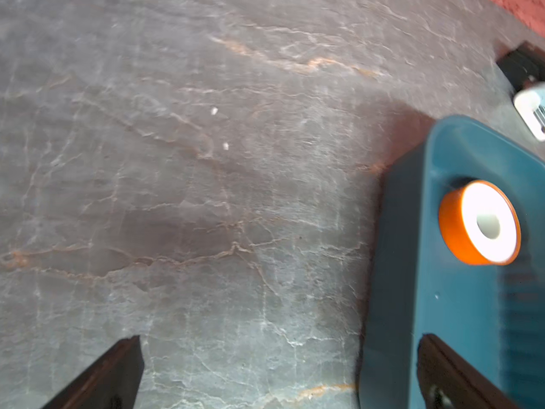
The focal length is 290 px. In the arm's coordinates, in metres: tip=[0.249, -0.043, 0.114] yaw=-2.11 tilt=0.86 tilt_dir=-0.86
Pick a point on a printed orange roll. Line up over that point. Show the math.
Printed orange roll: pixel (479, 226)
Where the gripper would land: (222, 323)
Gap right in the picture ≈ 0.232 m
Gap up in the picture ≈ 0.072 m
Picture right, in the arm's axes = (cos(yaw), sin(yaw)) = (cos(-2.11), sin(-2.11)) = (-0.513, -0.858)
Picture up, in the arm's axes = (-sin(yaw), cos(yaw)) = (0.858, -0.513)
Move = gap right × picture right + gap up × picture up = 0.232 × (-0.513, -0.858) + 0.072 × (0.858, -0.513) = (-0.057, -0.236) m
Target = tip + move = (0.249, -0.043) + (-0.057, -0.236) = (0.192, -0.279) m
Length of the move = √((-0.057)² + (-0.236)²) = 0.243 m
Lined up already (within 0.02 m)? 0.243 ≥ 0.02, so no
